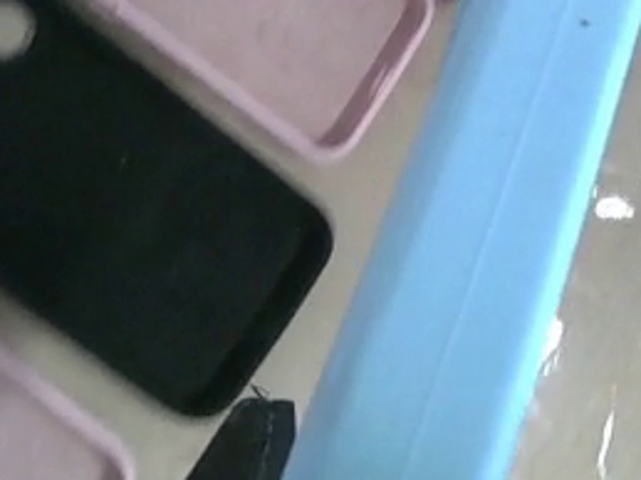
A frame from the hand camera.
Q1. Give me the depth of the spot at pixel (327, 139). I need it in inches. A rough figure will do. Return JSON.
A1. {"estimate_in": 12}

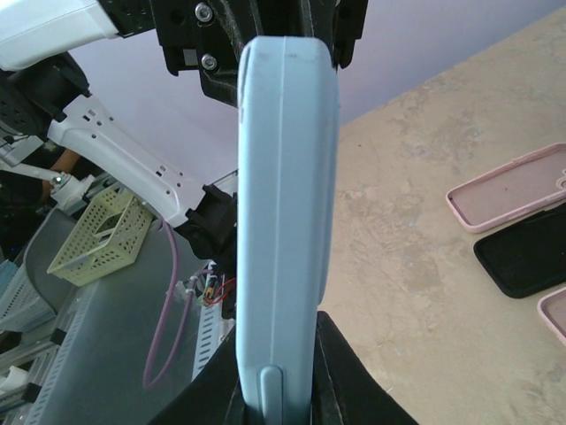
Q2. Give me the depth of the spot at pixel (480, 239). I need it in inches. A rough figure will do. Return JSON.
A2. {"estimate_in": 15}

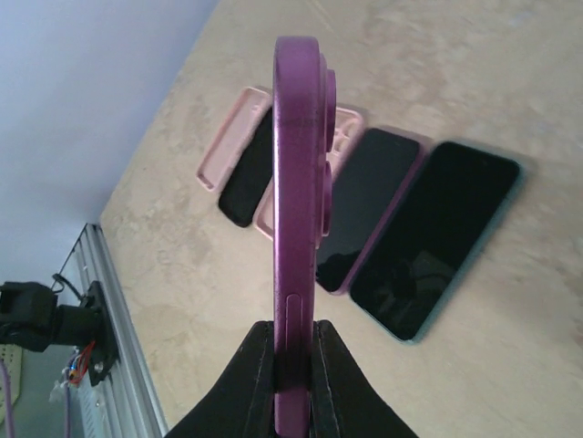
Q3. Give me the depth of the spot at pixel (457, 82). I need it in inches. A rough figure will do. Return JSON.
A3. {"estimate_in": 12}

